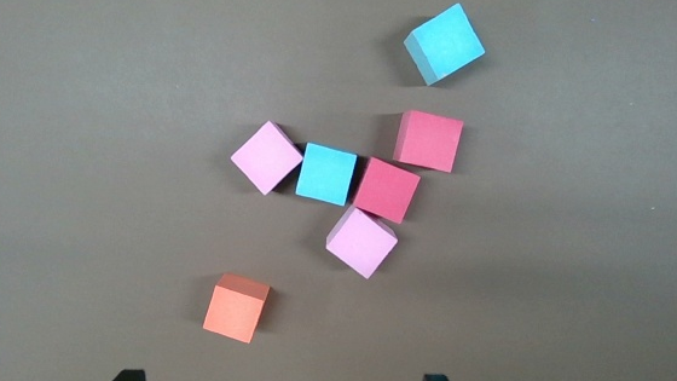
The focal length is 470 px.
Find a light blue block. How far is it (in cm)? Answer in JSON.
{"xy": [444, 44], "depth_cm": 51.2}
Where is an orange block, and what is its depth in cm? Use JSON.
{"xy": [239, 298], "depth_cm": 57.3}
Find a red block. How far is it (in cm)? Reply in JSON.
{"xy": [387, 189], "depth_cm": 54.3}
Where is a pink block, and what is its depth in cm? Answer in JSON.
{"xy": [268, 155], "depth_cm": 54.0}
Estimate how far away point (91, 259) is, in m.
0.63
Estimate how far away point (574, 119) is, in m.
0.58
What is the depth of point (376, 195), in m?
0.55
